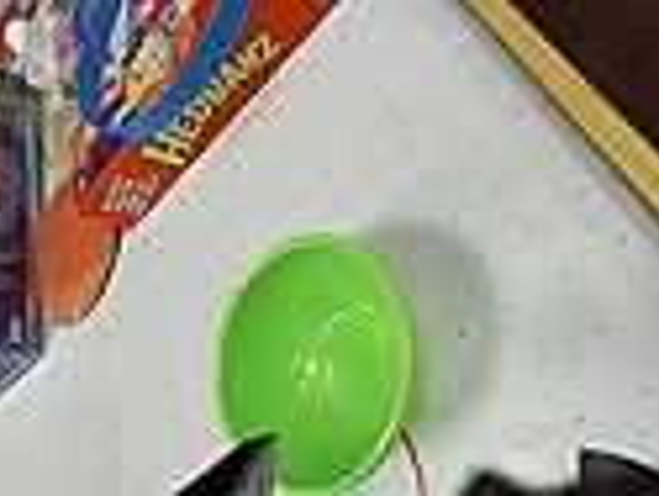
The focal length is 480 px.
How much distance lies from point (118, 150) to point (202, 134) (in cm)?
6.2

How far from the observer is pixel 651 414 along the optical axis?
16.5cm

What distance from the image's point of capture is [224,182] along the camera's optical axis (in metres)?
0.358

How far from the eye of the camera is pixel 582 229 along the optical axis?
0.638ft

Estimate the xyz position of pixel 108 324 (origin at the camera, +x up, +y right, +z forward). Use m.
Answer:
(-0.066, -0.190, 0.418)

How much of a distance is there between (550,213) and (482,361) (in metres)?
0.072

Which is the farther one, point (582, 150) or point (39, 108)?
point (39, 108)

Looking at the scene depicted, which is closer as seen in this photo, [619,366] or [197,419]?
[619,366]

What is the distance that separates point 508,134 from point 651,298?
0.097 metres

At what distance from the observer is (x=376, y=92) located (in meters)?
0.285

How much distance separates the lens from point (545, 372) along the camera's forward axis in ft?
0.626

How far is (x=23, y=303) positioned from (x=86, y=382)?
0.136 metres

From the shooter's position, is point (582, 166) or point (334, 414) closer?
point (582, 166)

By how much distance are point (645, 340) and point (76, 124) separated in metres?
0.452

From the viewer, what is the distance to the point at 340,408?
0.804ft

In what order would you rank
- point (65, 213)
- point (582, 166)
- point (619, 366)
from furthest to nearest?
point (65, 213) → point (582, 166) → point (619, 366)

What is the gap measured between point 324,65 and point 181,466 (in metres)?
0.282

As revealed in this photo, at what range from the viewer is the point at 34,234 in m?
0.539

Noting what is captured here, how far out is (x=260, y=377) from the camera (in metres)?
0.252

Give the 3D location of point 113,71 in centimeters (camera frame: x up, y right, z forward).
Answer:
(14.8, -18.0, 40.6)

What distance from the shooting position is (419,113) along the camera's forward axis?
262 millimetres

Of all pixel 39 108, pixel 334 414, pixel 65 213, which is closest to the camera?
pixel 334 414

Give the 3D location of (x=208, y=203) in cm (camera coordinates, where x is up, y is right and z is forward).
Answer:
(3.4, -9.1, 36.5)
